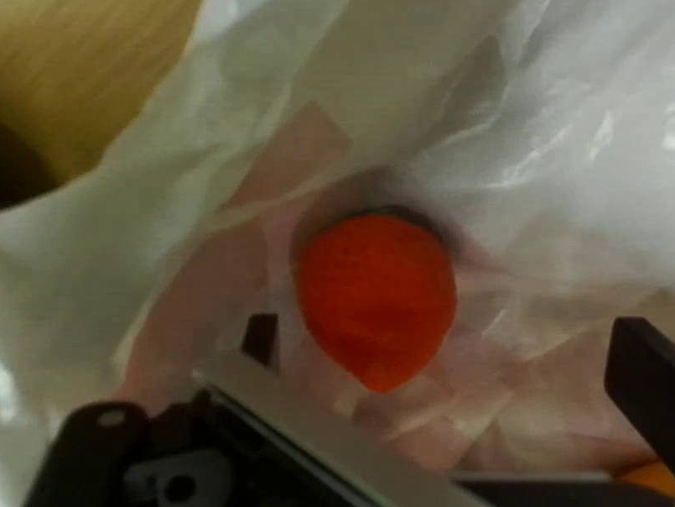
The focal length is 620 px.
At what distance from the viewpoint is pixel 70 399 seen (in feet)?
0.41

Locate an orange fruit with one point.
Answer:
(654,477)

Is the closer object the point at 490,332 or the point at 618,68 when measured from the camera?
the point at 618,68

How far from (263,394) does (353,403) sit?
10.9cm

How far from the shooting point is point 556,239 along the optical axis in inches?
6.91

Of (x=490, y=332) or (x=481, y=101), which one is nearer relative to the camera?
(x=481, y=101)

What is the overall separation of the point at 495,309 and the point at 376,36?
0.297 ft

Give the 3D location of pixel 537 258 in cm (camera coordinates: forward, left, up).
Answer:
(18.0, -5.8, -0.2)

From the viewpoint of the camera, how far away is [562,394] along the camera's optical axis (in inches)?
8.16

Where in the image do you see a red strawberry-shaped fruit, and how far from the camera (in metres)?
(376, 301), 0.163 metres

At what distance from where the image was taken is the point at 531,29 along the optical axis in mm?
150

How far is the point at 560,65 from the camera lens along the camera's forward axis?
152mm

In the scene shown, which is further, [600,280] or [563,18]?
[600,280]

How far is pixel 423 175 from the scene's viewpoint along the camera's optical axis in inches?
6.78

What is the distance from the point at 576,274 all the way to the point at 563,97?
0.177 feet

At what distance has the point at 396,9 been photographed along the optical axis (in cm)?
14.9

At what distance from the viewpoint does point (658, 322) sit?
18.9cm

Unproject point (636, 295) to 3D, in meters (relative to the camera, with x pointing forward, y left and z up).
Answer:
(0.184, -0.089, -0.013)

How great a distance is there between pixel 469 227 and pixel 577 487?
0.309 feet
